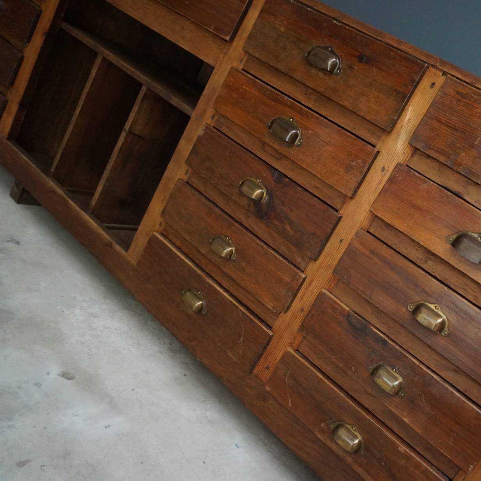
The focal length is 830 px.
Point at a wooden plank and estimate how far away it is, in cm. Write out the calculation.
Pixel: (351, 219)
Edges: (260, 376), (437, 72)
Size in pixels = √((437 - 260)² + (376 - 72)²) = 352 px
Real size ≈ 66.0 cm
Distance = focal length × real size / size in pixels = 830 × 66.0 / 352 = 155.6 cm
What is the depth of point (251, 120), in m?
1.683
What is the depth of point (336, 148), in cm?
157.3
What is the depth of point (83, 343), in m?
1.730
